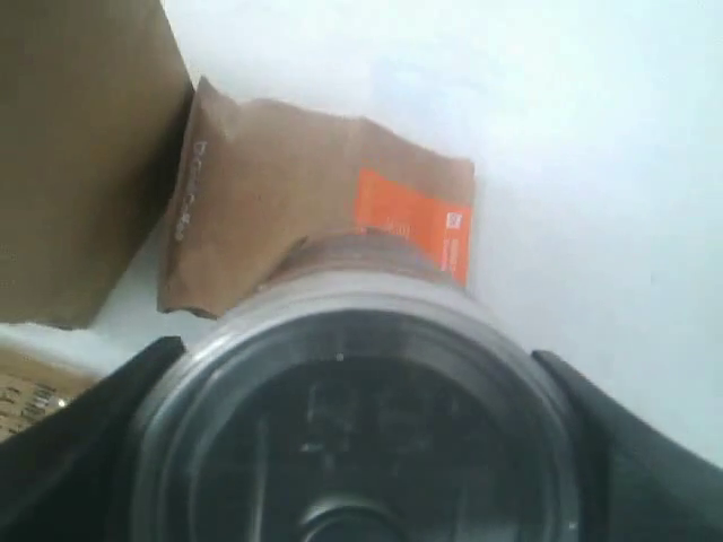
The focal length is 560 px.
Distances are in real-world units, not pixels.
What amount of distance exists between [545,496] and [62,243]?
219 millimetres

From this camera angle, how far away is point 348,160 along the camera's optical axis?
0.30 meters

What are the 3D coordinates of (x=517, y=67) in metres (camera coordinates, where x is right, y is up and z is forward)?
(0.106, 0.123, 0.380)

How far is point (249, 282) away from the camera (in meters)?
0.28

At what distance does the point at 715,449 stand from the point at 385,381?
358 millimetres

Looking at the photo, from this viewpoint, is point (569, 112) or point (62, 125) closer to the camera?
point (62, 125)

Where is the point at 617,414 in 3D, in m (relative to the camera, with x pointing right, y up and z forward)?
(0.039, -0.026, 0.086)

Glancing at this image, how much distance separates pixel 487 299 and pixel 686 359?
13.4 centimetres

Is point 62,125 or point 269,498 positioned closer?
point 269,498

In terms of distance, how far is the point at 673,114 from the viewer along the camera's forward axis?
387mm

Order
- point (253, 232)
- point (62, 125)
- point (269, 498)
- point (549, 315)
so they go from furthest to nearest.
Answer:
point (549, 315)
point (253, 232)
point (62, 125)
point (269, 498)

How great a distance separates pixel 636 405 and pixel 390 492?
319 mm

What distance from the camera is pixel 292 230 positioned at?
28.7 cm

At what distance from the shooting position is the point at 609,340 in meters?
0.36

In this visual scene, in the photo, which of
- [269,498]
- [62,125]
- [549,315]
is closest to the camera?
[269,498]

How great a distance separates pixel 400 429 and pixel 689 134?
15.16 inches

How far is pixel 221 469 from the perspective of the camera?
88 mm

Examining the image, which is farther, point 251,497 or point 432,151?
point 432,151

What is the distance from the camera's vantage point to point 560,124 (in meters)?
0.38

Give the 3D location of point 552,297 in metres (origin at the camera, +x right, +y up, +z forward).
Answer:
(0.123, -0.031, 0.357)

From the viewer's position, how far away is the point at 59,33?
0.17m

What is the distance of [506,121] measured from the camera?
0.37 m
